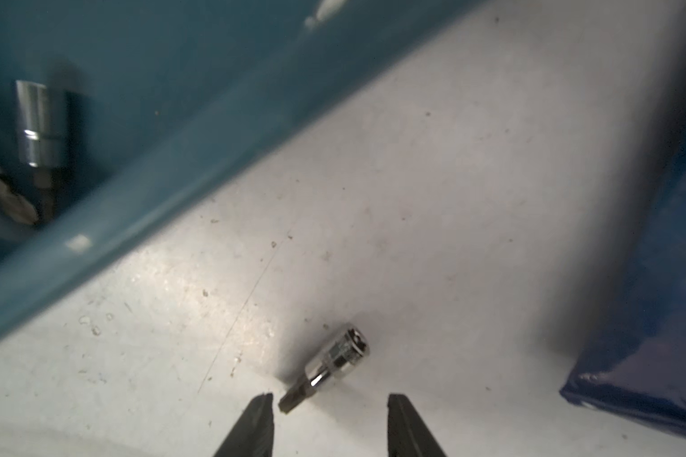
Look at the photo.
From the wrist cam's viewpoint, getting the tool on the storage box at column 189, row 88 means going up.
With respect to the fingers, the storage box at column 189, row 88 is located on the left.
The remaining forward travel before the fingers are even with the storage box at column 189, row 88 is 1.3 in.
